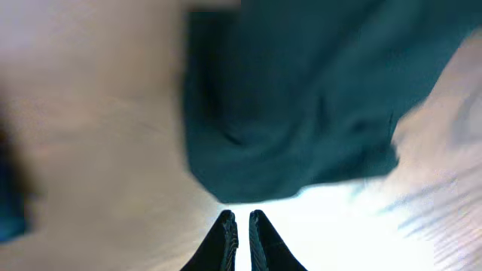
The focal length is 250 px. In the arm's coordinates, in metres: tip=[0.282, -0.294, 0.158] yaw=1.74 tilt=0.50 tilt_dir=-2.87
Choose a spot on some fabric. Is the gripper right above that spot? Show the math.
Fabric: pixel (312, 70)
Spot straight below the gripper: (249, 175)
Error right in the image: about 0.062 m
Error up in the image: about 0.108 m
Image right, in the arm's axes = (cos(yaw), sin(yaw)) = (cos(1.74), sin(1.74)) = (-0.168, 0.986)
Image up, in the arm's axes = (-sin(yaw), cos(yaw)) = (-0.986, -0.168)
Move = error right * image right + error up * image up = 0.062 * (-0.168, 0.986) + 0.108 * (-0.986, -0.168) = (-0.117, 0.043) m
New position = tip + move = (0.282, -0.294) + (-0.117, 0.043) = (0.165, -0.251) m
Length of the move = sqrt((-0.117)^2 + 0.043^2) = 0.125 m
Lined up (within 0.02 m)? 0.125 >= 0.02, so no
